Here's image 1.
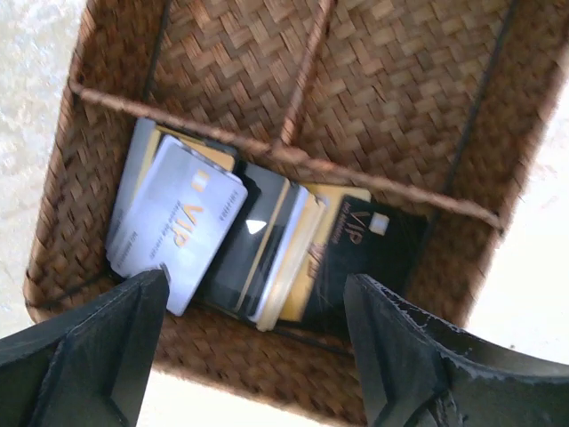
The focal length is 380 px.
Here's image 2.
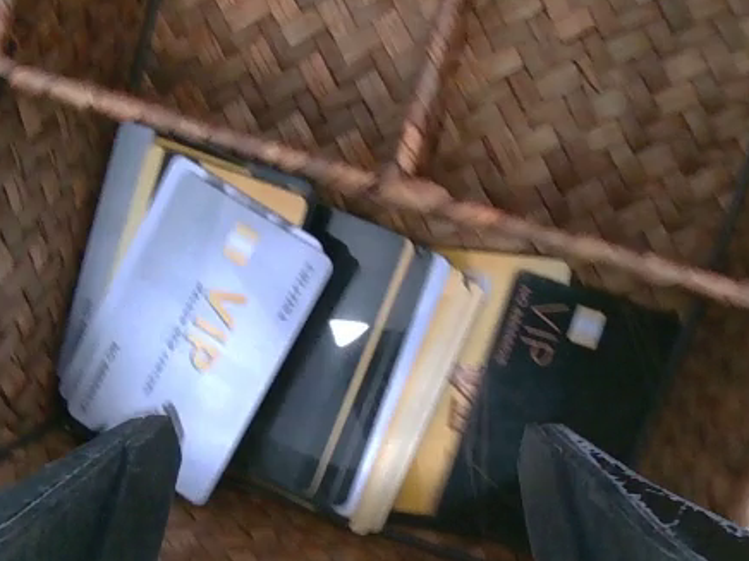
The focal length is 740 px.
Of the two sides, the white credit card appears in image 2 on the left.
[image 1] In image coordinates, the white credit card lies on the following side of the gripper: left.
